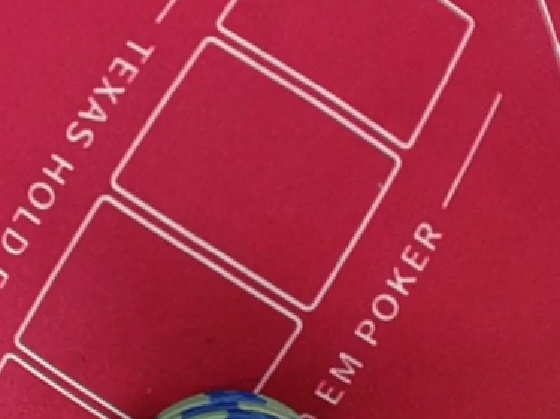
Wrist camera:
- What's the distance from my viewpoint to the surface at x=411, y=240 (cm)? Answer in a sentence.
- The range from the camera to the surface at x=411, y=240 is 10 cm.
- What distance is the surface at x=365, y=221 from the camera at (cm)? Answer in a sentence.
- From where the picture was taken, the surface at x=365, y=221 is about 10 cm away.
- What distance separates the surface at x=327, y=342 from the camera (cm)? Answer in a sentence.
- The camera's distance to the surface at x=327, y=342 comes out to 10 cm.
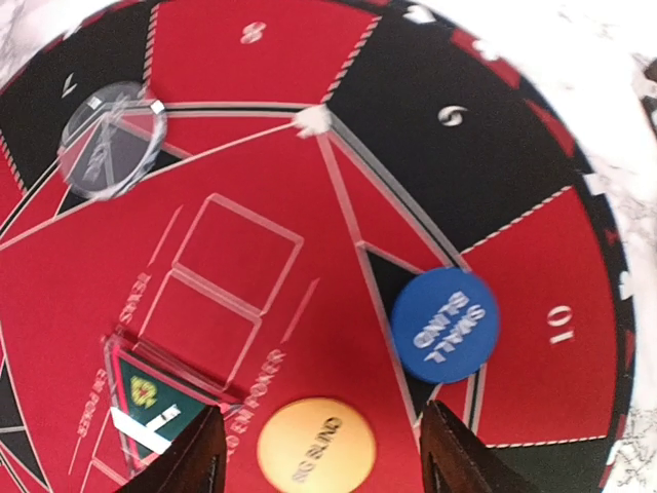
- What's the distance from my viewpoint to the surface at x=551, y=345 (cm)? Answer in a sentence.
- The range from the camera to the surface at x=551, y=345 is 14 cm.
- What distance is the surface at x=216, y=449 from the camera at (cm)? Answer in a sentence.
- From where the picture was taken, the surface at x=216, y=449 is about 8 cm away.
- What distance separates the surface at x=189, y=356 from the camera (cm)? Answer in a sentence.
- The camera's distance to the surface at x=189, y=356 comes out to 14 cm.
